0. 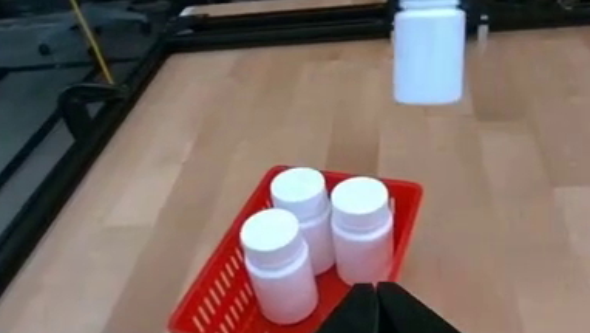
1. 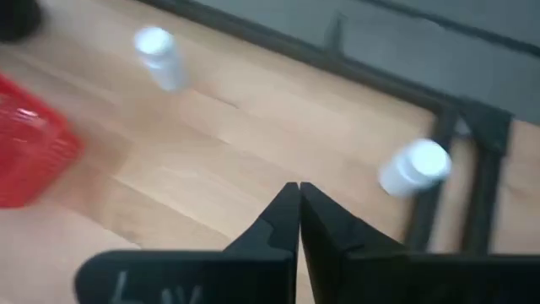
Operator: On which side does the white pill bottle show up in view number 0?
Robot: right
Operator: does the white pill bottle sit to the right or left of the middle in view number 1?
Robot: left
